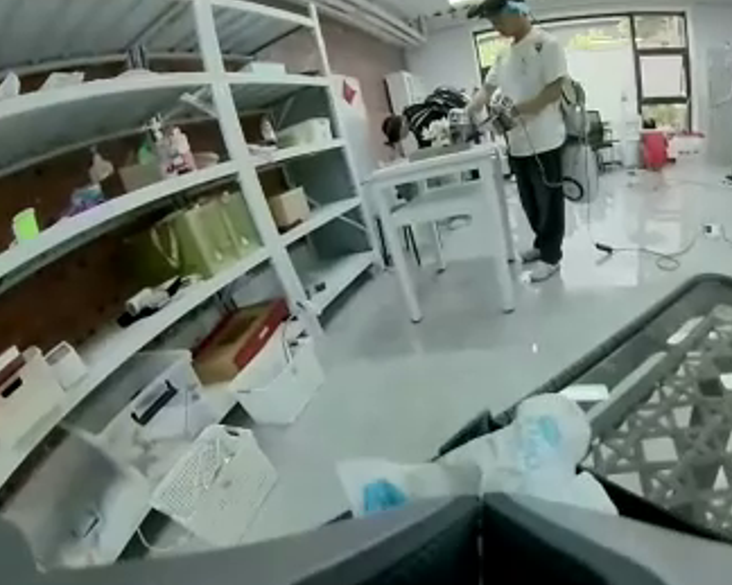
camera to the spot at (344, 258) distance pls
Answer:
Roughly 275.1 cm from the viewpoint.
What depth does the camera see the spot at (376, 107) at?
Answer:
445.8 cm, roughly.
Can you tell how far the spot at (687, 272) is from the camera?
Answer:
The spot at (687, 272) sits about 132.9 cm away.
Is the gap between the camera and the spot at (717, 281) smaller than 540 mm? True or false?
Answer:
true
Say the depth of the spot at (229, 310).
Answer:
Estimated at 215.9 cm.
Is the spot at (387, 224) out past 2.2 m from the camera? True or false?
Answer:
false
